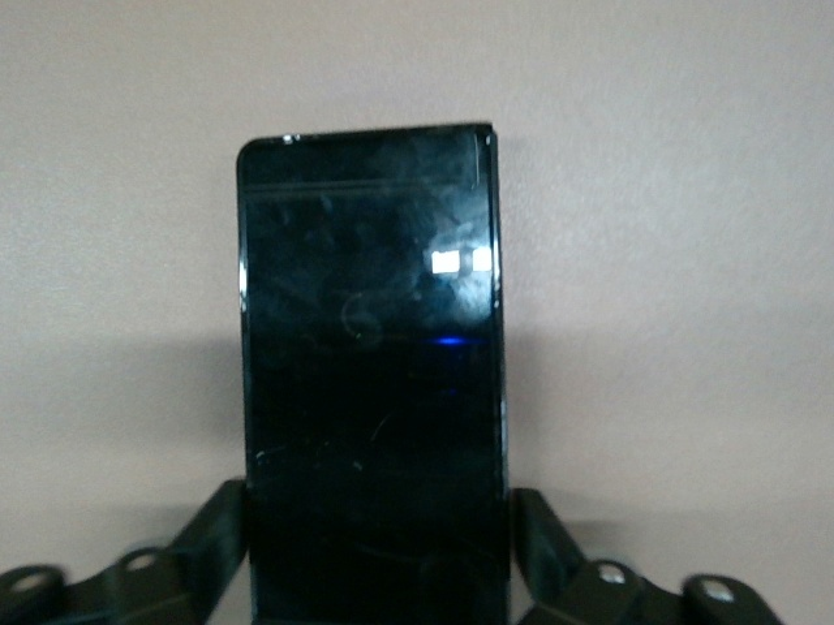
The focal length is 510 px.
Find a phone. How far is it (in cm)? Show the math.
Position in the image: (372, 322)
Edge pixels: (244, 382), (502, 373)
Apparent size = √((502 - 244)² + (382 - 373)²) = 258 px
Actual size ≈ 6.8 cm
Depth = focal length · actual size / apparent size = 510 · 6.8 / 258 = 13.4 cm
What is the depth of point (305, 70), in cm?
14.7
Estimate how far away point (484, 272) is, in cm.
12.7
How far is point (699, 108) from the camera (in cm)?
13.9
